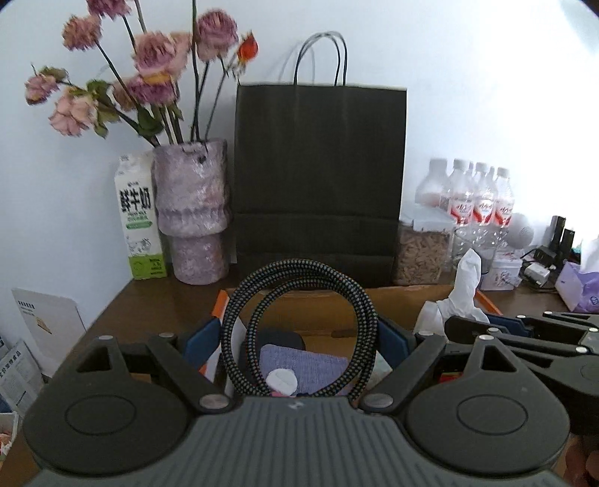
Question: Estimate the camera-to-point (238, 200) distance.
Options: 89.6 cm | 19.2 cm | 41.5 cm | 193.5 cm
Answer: 41.5 cm

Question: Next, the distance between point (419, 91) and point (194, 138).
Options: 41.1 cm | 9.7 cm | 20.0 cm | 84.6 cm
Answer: 41.1 cm

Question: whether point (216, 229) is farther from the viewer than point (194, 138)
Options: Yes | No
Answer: Yes

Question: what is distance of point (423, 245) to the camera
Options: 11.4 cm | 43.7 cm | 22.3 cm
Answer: 43.7 cm

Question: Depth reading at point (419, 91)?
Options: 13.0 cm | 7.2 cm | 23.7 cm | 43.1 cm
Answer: 43.1 cm

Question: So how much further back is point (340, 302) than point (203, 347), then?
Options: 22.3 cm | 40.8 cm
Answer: 22.3 cm

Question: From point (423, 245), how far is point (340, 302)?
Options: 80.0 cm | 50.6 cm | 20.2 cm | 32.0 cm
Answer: 20.2 cm

